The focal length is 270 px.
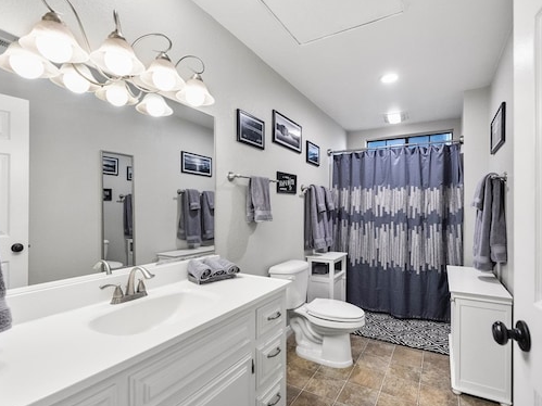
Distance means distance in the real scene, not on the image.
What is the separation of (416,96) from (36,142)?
3.02 m

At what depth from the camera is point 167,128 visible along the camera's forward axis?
5.09 feet

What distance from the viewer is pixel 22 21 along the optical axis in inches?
41.2

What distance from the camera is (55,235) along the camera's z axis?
3.66 feet

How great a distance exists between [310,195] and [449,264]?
1627mm

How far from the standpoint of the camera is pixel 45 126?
1.09 meters

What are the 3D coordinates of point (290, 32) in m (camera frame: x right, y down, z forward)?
(0.14, -1.15, 1.86)

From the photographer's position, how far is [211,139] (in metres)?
1.77

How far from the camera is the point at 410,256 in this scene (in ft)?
9.50

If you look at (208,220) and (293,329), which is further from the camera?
(293,329)

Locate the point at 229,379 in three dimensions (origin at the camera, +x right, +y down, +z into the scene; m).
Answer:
(-0.16, 0.72, 1.11)

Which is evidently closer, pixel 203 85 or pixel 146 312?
pixel 146 312

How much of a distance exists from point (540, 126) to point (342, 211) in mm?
2819

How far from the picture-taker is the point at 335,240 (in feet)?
11.0

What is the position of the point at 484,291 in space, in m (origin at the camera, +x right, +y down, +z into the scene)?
(1.37, 0.57, 1.64)

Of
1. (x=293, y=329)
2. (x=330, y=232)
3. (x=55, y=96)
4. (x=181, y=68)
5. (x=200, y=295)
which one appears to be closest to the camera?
(x=55, y=96)

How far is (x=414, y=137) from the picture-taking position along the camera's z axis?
3.52 meters

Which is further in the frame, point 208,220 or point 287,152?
point 287,152

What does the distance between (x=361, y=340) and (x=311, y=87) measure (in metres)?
2.45

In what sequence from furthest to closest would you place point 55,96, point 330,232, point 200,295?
point 330,232, point 200,295, point 55,96

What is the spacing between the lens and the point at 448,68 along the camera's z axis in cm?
221

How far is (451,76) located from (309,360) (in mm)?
2710

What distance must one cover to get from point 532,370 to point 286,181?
6.91 feet
